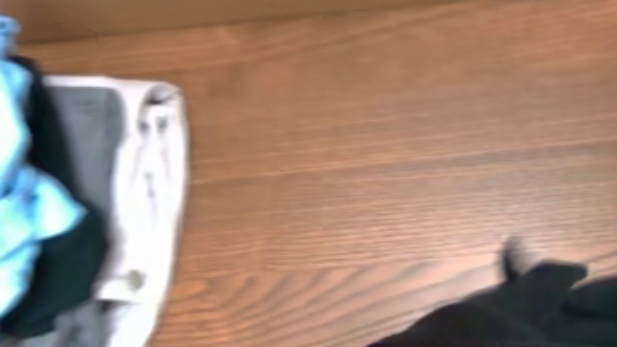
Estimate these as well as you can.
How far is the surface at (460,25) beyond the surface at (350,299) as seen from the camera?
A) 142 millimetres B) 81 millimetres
B

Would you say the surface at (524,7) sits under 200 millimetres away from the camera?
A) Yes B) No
B

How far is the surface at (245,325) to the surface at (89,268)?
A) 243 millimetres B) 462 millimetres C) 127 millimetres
C

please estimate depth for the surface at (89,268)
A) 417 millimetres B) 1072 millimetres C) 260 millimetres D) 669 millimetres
A

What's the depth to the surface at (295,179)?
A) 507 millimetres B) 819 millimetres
A

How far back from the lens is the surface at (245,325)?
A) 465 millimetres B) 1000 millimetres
A

